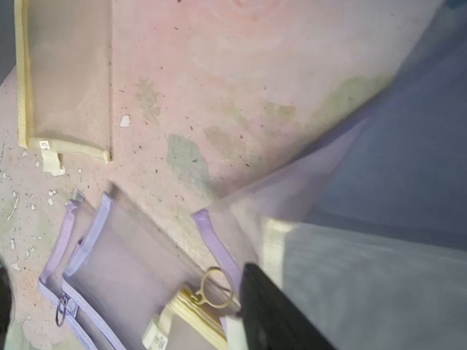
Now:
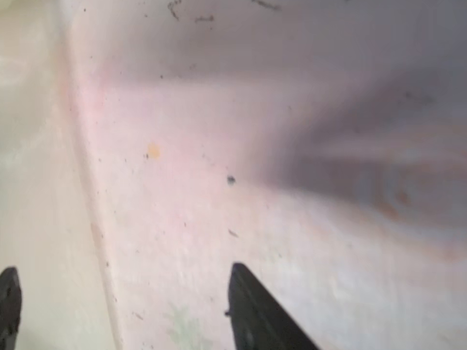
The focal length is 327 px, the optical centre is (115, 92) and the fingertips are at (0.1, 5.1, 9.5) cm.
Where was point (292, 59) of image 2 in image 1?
out of view
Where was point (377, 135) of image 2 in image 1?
out of view
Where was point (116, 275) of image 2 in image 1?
[114, 69]
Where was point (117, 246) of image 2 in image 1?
[117, 50]
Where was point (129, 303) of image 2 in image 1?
[118, 84]
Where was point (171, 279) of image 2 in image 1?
[143, 62]
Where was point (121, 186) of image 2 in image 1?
[125, 14]
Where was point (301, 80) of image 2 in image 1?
out of view
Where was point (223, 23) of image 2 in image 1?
out of view
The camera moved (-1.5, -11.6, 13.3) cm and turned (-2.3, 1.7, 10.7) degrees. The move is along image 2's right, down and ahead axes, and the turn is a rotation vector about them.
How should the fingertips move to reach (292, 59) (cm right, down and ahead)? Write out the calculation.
Same point in image 1: out of view, so can't triangulate
Depth ≈ 10.4 cm
Right of the camera = (x - centre x) · depth / focal length = (292 - 115) · 10.4 / 327 = 5.6 cm
Down from the camera = (y - centre y) · depth / focal length = (59 - 92) · 10.4 / 327 = -1.0 cm
Offset = (right, down, depth) - fingertips = (5.6, -1.0, 10.4) - (0.1, 5.1, 9.5) = (5.5, -6.1, 0.9) cm
If I closed now, would that point be between the fingertips? no
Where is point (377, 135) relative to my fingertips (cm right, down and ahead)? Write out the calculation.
Same point in image 1: out of view, so can't triangulate
Depth ≈ 9.5 cm
Right of the camera = (x - centre x) · depth / focal length = (377 - 115) · 9.5 / 327 = 7.6 cm
Down from the camera = (y - centre y) · depth / focal length = (135 - 92) · 9.5 / 327 = 1.2 cm
Offset = (right, down, depth) - fingertips = (7.6, 1.2, 9.5) - (0.1, 5.1, 9.5) = (7.5, -3.9, 0.0) cm
If I closed now, would that point be between the fingertips? no
